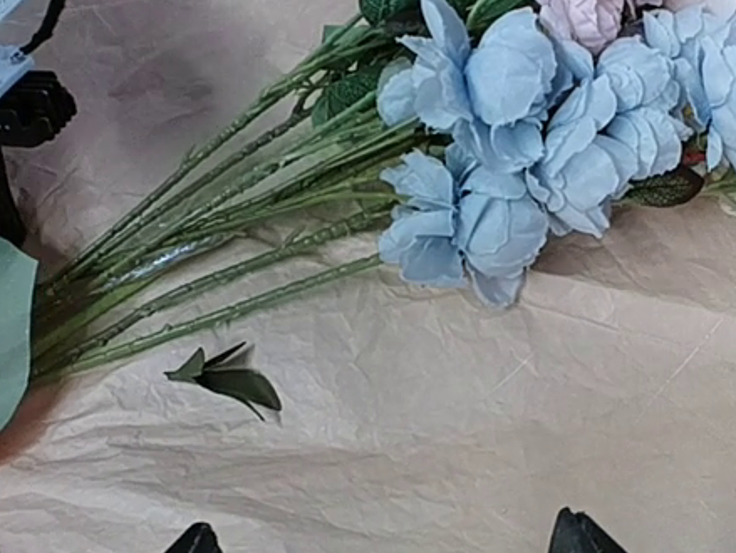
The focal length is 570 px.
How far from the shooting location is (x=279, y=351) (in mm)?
255

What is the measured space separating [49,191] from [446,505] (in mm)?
291

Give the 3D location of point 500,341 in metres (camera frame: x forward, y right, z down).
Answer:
(0.245, 0.058, 0.028)

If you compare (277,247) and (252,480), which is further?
(277,247)

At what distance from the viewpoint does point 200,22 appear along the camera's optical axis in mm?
359

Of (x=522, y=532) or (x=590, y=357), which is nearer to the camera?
(x=522, y=532)

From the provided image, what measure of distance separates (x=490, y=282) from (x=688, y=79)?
0.400 ft

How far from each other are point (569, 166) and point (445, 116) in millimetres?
51

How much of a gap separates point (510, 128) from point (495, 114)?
0.041 ft

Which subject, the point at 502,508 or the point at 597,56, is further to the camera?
the point at 597,56

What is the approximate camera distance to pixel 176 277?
28.4cm

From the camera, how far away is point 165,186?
0.944ft

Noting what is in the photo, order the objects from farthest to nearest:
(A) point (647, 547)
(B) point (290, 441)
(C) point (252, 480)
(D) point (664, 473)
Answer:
1. (B) point (290, 441)
2. (C) point (252, 480)
3. (D) point (664, 473)
4. (A) point (647, 547)

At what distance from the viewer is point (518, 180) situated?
213 mm

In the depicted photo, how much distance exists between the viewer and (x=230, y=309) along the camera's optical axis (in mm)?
267

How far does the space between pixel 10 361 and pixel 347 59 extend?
235mm

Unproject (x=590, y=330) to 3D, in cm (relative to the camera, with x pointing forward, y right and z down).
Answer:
(24.0, 9.9, 2.5)

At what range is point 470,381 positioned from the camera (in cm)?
23.7

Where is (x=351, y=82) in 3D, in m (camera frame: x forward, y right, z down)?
(0.268, -0.008, -0.094)

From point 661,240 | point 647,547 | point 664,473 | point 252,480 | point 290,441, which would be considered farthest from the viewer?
point 661,240

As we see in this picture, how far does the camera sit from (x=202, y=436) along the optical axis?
240 millimetres

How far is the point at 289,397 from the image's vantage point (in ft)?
0.80

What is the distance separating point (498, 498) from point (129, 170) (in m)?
0.27
